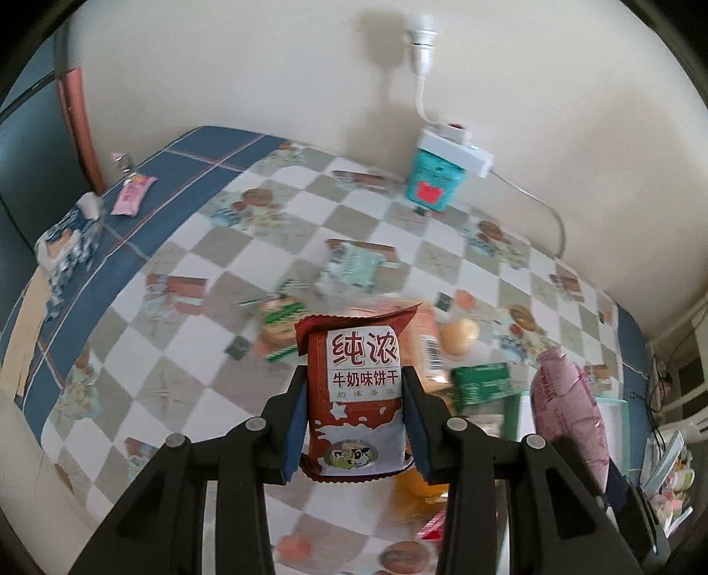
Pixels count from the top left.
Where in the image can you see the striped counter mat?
Can't see any striped counter mat

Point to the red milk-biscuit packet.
x=355, y=398

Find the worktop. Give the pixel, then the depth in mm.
x=145, y=376, 215 mm

